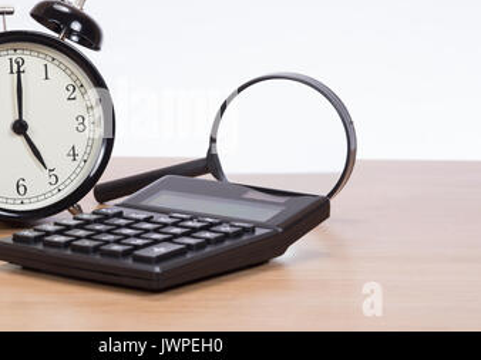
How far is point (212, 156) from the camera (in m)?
0.932
